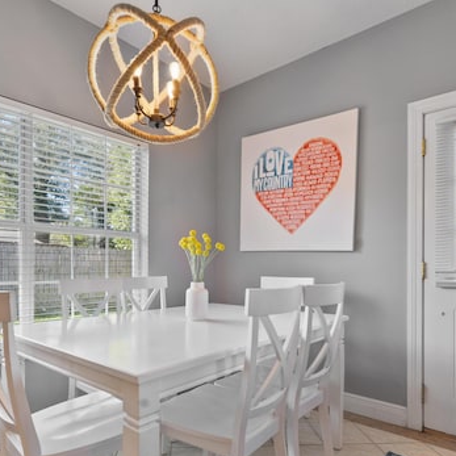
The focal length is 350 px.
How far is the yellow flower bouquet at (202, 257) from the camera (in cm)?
199.1
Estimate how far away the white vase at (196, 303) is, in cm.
201.2
